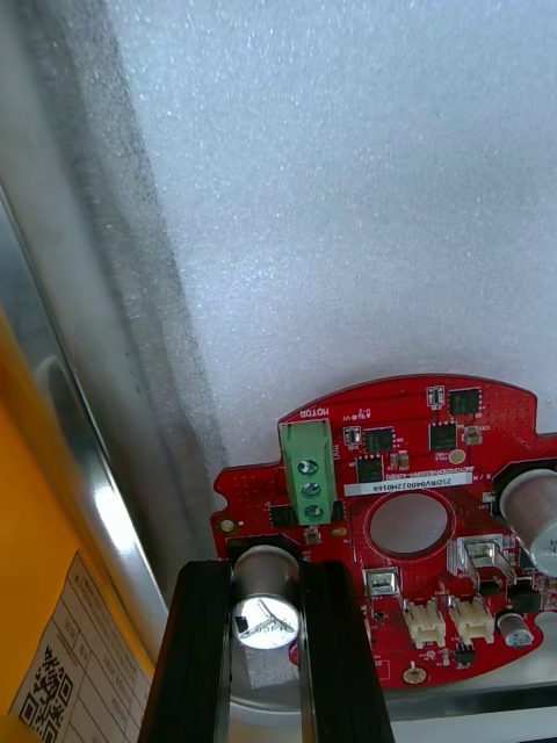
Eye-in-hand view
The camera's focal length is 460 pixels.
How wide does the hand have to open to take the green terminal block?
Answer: Roughly 11 mm.
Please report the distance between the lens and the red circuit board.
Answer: Roughly 106 mm.
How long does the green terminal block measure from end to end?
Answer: Roughly 24 mm.
